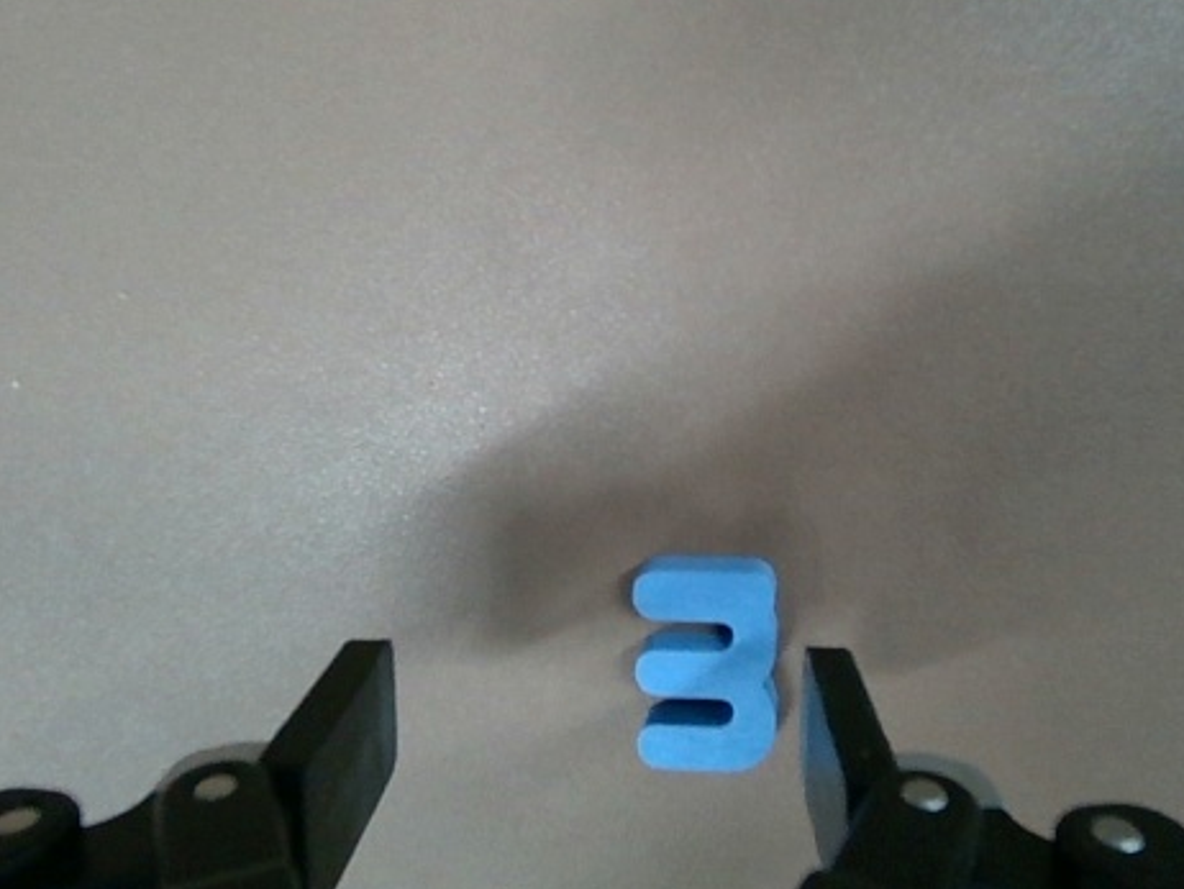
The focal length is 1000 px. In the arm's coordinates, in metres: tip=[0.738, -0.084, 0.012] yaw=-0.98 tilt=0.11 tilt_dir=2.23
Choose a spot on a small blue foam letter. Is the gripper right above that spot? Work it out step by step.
Small blue foam letter: at (706, 664)
Where the gripper would land: (611, 675)
Gap right in the picture ≈ 0.017 m
Gap up in the picture ≈ 0.006 m
Picture right, in the arm's axes = (cos(yaw), sin(yaw)) = (cos(-0.98), sin(-0.98)) = (0.557, -0.830)
Picture up, in the arm's axes = (-sin(yaw), cos(yaw)) = (0.830, 0.557)
Move = gap right · picture right + gap up · picture up = 0.017 · (0.557, -0.830) + 0.006 · (0.830, 0.557) = (0.014, -0.011) m
New position = tip + move = (0.738, -0.084) + (0.014, -0.011) = (0.752, -0.095) m
Length of the move = √(0.014² + (-0.011)²) = 0.018 m
Lined up (within 0.02 m)? 0.018 < 0.02, so yes
